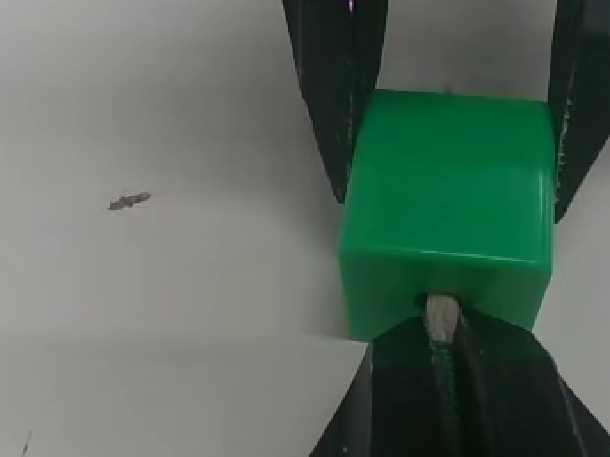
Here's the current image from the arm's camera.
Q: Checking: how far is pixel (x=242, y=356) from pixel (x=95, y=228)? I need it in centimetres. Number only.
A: 3.7
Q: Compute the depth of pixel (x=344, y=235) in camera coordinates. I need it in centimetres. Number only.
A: 9.7
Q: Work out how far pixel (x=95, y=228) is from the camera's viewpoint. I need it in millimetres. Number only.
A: 125
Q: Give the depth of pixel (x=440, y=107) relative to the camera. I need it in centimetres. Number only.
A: 10.7
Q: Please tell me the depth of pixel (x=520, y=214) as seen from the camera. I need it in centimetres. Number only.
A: 9.1
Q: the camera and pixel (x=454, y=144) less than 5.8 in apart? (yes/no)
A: Yes
